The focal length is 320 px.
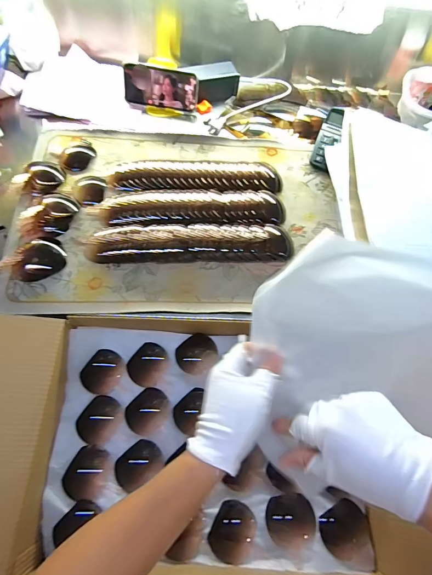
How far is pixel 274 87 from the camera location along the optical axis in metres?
0.72

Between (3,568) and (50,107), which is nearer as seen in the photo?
(3,568)

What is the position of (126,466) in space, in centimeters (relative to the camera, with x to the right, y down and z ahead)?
(-12.8, 25.8, 45.4)

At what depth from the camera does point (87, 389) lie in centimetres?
48.2

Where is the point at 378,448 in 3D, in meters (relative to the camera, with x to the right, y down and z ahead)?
(0.131, 0.130, 0.255)

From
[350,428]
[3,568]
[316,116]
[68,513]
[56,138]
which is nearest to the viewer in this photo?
[350,428]

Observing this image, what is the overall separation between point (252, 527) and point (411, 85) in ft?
2.93

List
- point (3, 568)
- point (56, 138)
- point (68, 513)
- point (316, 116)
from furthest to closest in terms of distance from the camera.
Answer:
1. point (316, 116)
2. point (56, 138)
3. point (68, 513)
4. point (3, 568)

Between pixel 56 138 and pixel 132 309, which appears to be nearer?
pixel 132 309

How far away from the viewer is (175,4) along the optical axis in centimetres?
70.0

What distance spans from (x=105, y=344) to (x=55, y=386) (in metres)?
0.09

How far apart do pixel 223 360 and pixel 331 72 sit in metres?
0.79

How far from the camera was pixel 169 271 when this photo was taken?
0.52 metres

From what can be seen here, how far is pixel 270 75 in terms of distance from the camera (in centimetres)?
76.0

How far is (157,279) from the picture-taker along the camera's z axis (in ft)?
1.68

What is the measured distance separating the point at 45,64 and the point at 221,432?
2.682 feet

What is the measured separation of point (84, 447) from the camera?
0.46m

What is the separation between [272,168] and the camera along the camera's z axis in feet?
2.08

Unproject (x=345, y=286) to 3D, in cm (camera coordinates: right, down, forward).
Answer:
(15.3, -0.1, 37.3)

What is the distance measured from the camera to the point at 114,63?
2.293 ft

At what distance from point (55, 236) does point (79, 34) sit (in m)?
0.56

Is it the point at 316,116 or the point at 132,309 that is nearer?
the point at 132,309

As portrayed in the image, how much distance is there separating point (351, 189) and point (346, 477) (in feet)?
1.57
